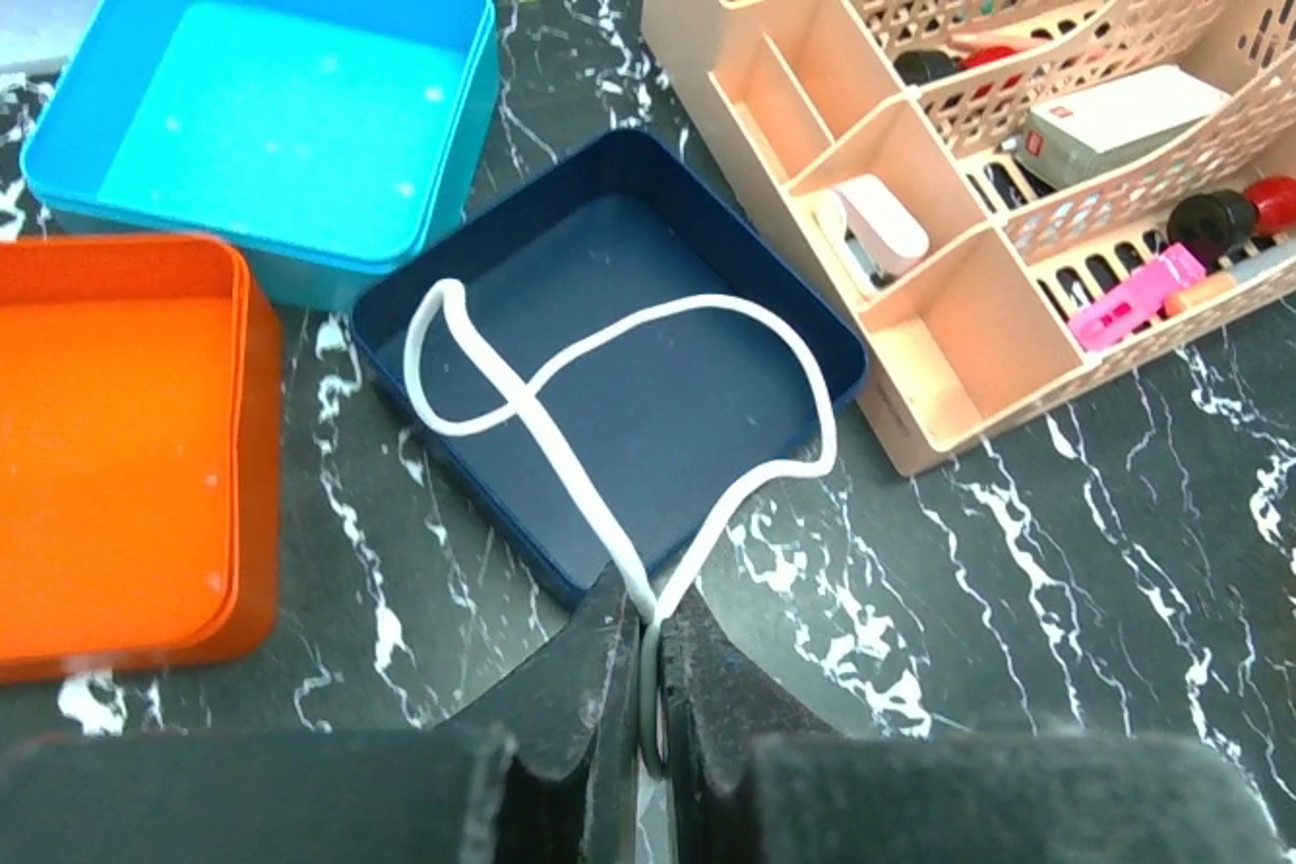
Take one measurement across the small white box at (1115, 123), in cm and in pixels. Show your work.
True span ≈ 12.5 cm
Edges: (1016, 157), (1220, 89)
Apparent span = sqrt((1220 - 1016)^2 + (157 - 89)^2) = 215 px
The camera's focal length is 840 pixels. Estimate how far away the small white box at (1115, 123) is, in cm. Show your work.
Depth = focal length * true span / apparent span = 840 * 12.5 / 215 = 48.8 cm
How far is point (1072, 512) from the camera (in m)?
0.45
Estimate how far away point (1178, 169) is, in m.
0.46
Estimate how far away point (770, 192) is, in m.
0.45
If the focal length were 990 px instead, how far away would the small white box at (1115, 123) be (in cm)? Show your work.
Depth = focal length * true span / apparent span = 990 * 12.5 / 215 = 57.6 cm
